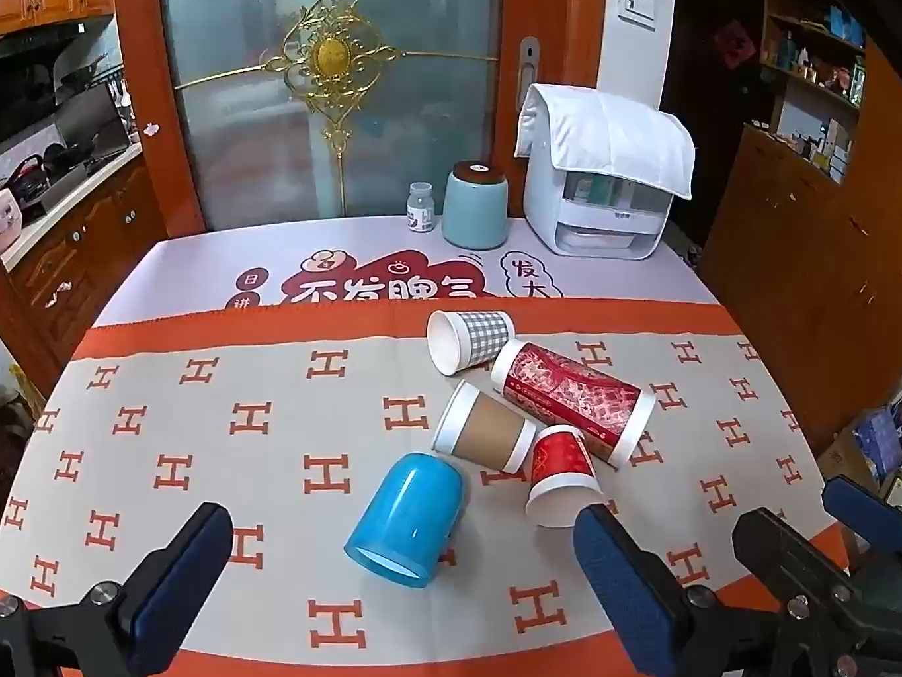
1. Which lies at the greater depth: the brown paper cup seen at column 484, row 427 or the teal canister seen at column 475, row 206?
I think the teal canister.
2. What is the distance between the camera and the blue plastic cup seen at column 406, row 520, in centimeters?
The blue plastic cup seen at column 406, row 520 sits about 31.4 cm away.
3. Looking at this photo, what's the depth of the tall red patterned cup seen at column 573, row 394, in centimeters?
Its depth is about 38.1 cm.
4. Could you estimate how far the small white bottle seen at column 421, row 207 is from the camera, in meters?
Close to 0.690 m.
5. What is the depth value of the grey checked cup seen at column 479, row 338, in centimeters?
Around 45.2 cm.
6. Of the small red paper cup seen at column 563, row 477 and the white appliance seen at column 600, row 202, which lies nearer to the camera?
Going with the small red paper cup.
